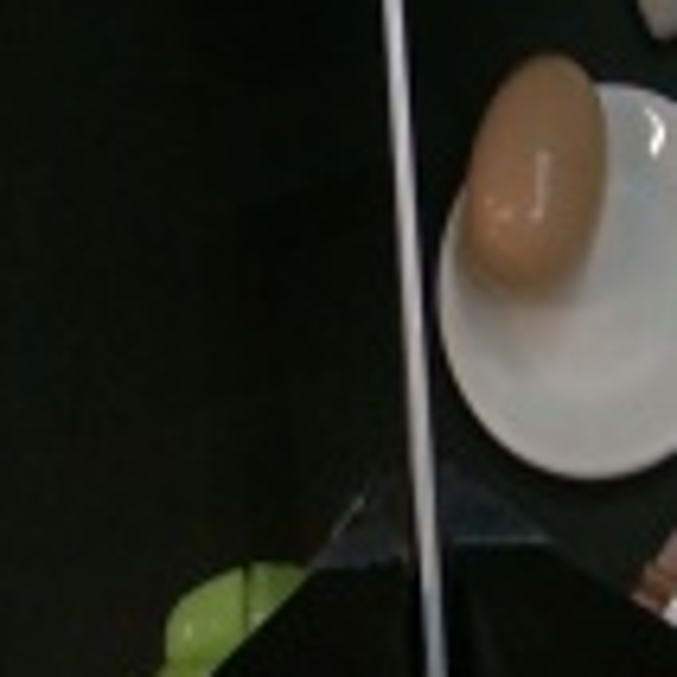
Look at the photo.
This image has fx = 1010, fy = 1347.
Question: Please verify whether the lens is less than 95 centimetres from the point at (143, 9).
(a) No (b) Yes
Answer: b

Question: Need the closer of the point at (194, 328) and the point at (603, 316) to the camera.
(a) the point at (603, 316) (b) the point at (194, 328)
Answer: a

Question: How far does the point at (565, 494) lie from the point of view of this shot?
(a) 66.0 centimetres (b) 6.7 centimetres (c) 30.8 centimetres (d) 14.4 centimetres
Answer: c

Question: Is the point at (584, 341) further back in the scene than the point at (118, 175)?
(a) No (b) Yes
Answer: a

